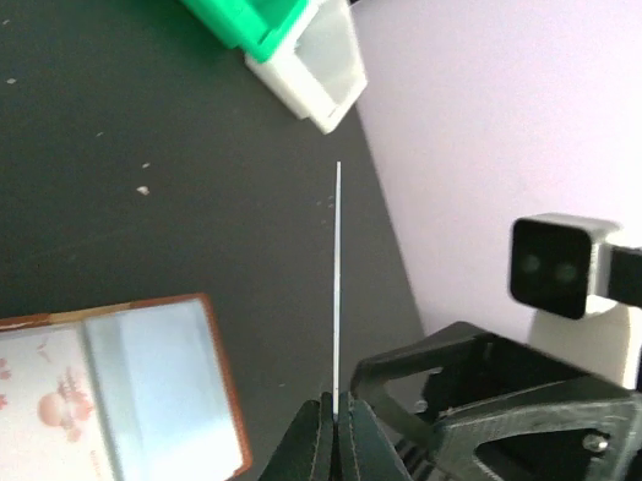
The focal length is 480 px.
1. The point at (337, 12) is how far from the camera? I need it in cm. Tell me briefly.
The depth at the point at (337, 12) is 55.2 centimeters.
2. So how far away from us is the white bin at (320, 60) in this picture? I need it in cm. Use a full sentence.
The white bin at (320, 60) is at a depth of 53.9 centimeters.
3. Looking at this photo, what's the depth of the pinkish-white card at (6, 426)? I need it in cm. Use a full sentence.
The pinkish-white card at (6, 426) is at a depth of 16.1 centimeters.
